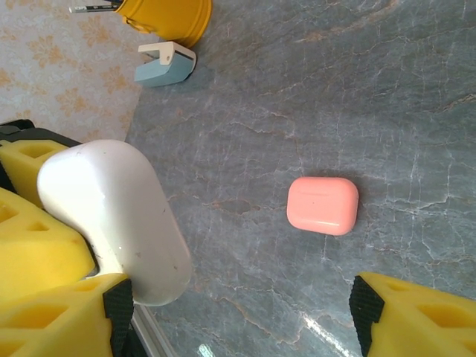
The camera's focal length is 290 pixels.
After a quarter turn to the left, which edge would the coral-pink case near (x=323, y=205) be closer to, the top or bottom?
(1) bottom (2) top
2
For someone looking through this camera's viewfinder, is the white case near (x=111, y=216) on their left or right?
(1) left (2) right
1
